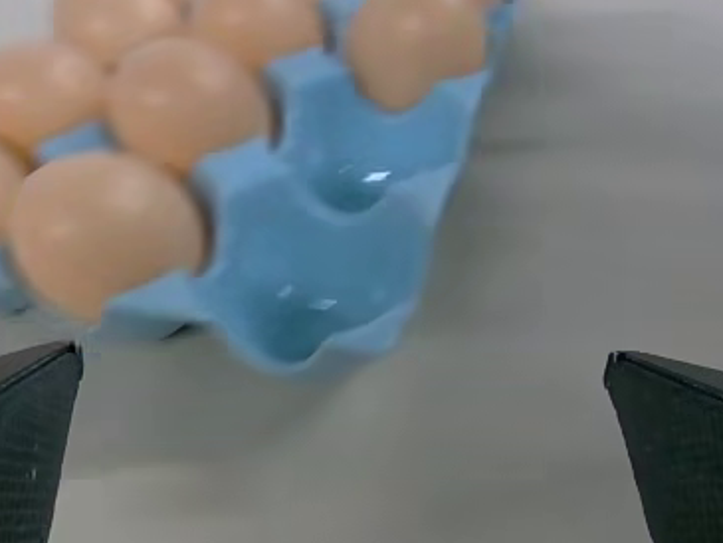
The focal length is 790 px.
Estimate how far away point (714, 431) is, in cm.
7.9
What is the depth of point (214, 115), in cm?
19.1
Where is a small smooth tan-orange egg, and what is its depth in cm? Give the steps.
Pixel: (103, 222)
Edge pixels: (19, 269), (184, 186)
Apparent span = sqrt((184 - 19)**2 + (269 - 186)**2) = 185 px
True span ~ 4.0 cm
Depth = focal length * true span / apparent span = 790 * 4.0 / 185 = 17.1 cm
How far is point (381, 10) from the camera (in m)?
0.22
